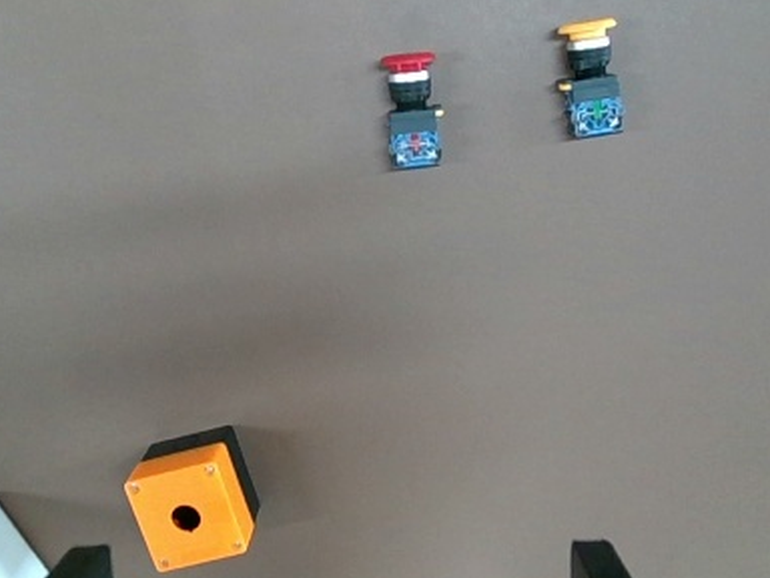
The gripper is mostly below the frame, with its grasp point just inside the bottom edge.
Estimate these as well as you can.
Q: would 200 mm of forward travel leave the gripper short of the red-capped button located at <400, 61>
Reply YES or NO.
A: YES
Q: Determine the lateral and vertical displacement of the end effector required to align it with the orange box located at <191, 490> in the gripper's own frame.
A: 134 mm to the left, then 144 mm down
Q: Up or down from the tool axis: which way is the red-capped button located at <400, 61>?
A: up
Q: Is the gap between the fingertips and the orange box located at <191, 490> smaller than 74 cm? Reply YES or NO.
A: YES
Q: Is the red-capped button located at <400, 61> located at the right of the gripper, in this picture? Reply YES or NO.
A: YES
